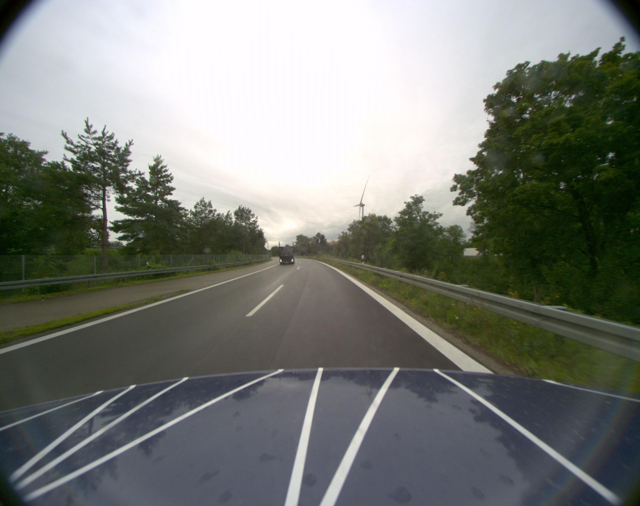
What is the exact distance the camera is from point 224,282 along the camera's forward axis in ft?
49.6

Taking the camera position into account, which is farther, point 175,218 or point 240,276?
point 175,218

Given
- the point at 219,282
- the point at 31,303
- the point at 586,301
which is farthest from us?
the point at 219,282

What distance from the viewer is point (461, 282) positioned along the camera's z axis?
36.5 metres

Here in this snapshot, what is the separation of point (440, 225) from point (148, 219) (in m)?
34.9

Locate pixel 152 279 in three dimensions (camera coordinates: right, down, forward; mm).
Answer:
(-12009, 1687, 16033)

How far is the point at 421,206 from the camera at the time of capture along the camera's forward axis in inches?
1170

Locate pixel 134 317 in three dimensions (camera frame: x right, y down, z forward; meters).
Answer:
(-5.57, 1.85, 6.71)

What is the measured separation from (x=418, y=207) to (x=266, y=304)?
28029 millimetres

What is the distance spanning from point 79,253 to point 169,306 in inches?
460

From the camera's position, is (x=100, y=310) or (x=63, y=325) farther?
(x=100, y=310)

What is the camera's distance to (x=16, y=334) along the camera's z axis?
5.30m

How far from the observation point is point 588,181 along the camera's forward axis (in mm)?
6800

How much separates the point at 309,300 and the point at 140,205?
69.5 ft

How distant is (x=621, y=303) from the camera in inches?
253

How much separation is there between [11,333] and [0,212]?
21962mm

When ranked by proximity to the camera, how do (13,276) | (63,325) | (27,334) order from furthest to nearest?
(13,276) > (63,325) > (27,334)

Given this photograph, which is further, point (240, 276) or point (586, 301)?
point (240, 276)

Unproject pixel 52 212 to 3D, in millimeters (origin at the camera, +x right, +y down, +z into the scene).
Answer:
(-15578, -2466, 13021)

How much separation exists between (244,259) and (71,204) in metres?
21.1

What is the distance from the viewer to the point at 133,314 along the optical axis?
7.10 m

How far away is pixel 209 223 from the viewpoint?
3116cm

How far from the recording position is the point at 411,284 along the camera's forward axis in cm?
706
